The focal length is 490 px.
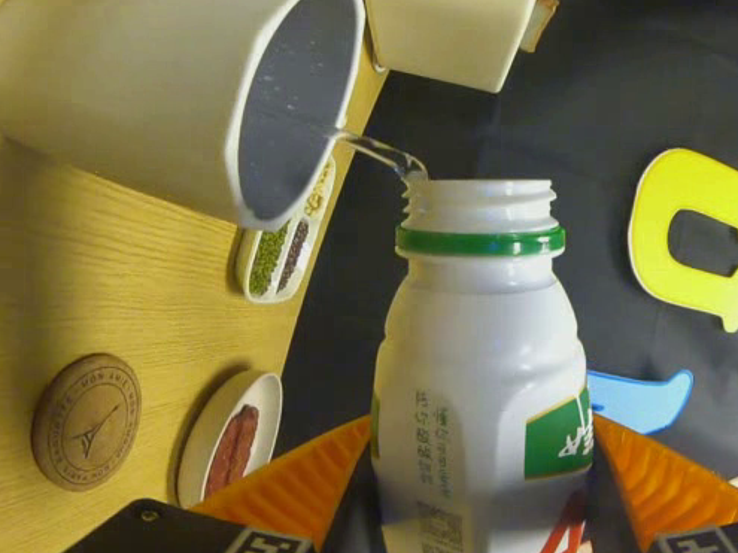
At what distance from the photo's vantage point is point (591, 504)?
10.6 centimetres

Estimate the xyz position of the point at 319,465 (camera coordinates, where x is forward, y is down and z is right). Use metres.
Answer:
(0.119, 0.056, -0.015)

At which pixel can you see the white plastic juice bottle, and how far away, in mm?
[480,418], 95 mm

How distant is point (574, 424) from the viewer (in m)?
0.100

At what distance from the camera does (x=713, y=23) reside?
0.600 metres

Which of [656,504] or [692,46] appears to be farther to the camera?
[692,46]

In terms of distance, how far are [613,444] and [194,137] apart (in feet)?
0.415

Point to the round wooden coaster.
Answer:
[85, 421]

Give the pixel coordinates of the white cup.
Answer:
[164,82]

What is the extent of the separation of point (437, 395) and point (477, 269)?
31 mm

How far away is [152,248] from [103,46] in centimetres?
17.0

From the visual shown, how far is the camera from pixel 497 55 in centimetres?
40.1

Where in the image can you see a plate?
[231,440]

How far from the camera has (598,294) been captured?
0.695m

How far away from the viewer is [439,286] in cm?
10.1

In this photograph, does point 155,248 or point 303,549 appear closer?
point 303,549

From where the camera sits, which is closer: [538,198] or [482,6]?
[538,198]

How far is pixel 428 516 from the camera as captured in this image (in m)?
0.105

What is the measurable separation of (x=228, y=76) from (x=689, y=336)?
2.748ft

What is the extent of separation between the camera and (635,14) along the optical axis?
0.623 m

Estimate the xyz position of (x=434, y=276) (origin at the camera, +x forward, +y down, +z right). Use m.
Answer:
(0.101, 0.000, 0.014)
